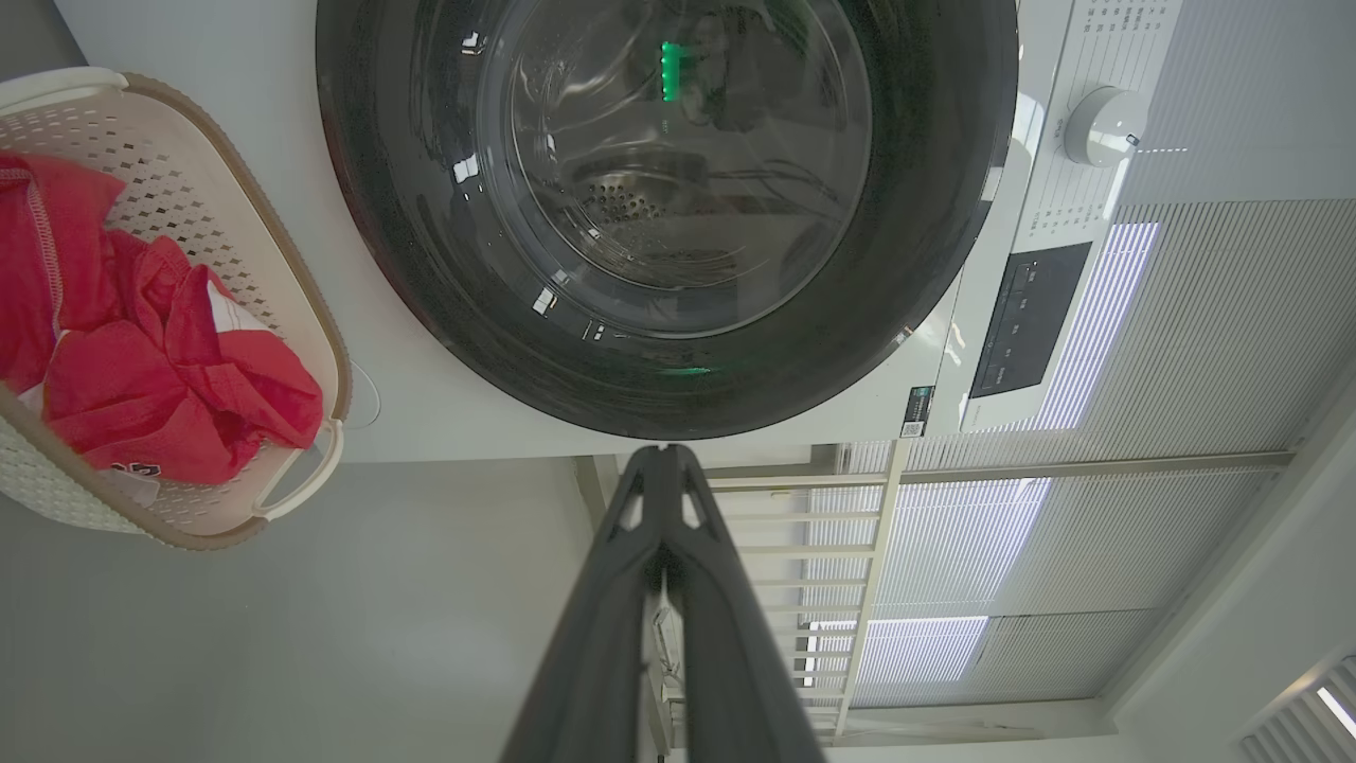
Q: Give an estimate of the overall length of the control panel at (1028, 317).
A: 0.151 m
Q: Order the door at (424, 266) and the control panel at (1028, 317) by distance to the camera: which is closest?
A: the door
